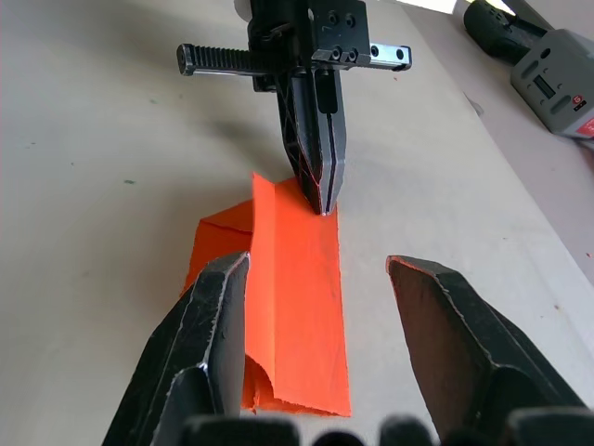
Query: Identify whichever of point (423, 295) and the paper near (297, 308) lies farther from the camera.
Result: paper near (297, 308)
Query: Depth ordering question: point (503, 232) in front of point (122, 187) relative to the camera? Return a boolean.
Result: False
Query: Work out how far the paper near (297, 308) is from point (269, 52). [inches] Number only.
Result: 5.1
Query: Need depth of point (212, 224) from the camera. [inches] Number only.
Result: 6.6
